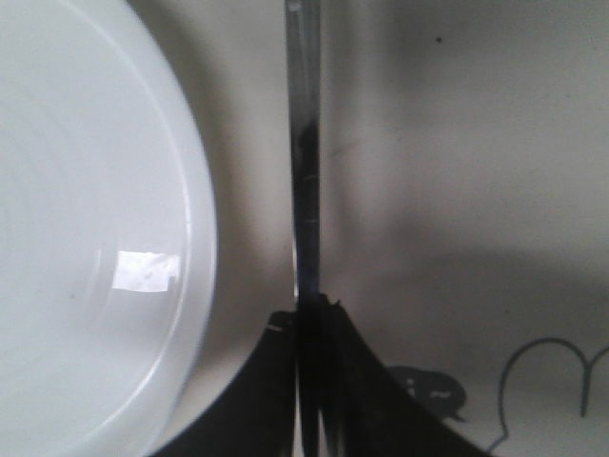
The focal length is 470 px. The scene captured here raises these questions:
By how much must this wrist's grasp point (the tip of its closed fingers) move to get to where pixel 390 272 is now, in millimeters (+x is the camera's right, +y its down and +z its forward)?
(24, -15, 24)

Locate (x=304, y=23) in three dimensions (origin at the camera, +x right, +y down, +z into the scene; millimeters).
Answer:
(1, -45, 109)

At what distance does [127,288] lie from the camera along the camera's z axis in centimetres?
14.1

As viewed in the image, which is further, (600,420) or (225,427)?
(600,420)

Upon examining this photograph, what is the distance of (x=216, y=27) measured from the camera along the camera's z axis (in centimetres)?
13.6

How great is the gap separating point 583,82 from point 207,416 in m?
0.13

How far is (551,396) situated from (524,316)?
0.084 ft

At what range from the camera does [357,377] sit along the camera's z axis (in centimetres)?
8.1

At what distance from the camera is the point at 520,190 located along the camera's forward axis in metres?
0.14

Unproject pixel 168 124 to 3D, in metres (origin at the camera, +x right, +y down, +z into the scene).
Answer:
(-0.036, -0.025, 0.129)

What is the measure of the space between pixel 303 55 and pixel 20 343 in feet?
0.40

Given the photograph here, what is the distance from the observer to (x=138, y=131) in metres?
0.13

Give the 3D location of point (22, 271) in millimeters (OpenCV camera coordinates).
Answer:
(-85, 17, 144)

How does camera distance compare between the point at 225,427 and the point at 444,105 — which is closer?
the point at 225,427

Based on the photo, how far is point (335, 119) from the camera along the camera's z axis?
137 mm

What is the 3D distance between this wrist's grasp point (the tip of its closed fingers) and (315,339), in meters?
0.002

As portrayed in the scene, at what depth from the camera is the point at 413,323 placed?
0.14m

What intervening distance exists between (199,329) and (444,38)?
10.9cm

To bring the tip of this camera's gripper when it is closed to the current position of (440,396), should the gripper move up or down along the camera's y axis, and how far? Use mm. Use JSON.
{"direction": "down", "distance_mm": 22}

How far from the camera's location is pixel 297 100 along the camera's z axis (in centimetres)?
11.3

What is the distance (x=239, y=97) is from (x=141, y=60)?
2.9cm

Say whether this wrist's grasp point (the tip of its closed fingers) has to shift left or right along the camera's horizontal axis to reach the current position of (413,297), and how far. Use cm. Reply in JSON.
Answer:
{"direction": "right", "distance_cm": 3.0}

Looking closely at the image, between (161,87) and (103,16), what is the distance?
0.02m

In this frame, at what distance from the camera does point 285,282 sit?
0.14 metres
